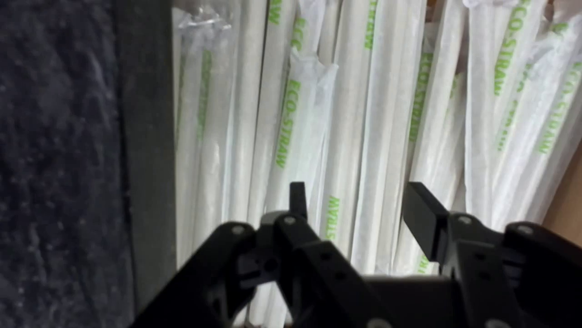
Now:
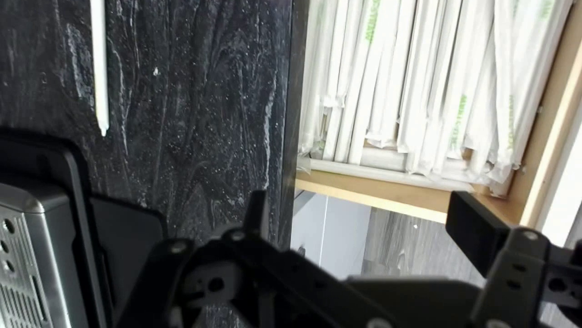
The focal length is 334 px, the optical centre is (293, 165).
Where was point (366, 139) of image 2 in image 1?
hidden
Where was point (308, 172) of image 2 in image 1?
out of view
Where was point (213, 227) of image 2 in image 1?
out of view
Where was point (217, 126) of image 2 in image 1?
out of view
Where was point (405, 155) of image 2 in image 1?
hidden
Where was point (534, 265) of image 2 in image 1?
on the gripper
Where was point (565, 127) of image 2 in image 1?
out of view
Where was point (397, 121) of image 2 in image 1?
hidden
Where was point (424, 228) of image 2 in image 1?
hidden
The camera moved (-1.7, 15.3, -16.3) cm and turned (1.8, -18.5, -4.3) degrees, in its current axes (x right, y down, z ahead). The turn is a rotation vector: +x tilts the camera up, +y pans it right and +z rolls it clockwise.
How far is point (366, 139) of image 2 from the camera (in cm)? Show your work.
Same point in image 1: hidden, so can't triangulate
Depth ~ 42.6 cm
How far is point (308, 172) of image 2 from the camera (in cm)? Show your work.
Same point in image 1: out of view, so can't triangulate
Depth ~ 42.8 cm
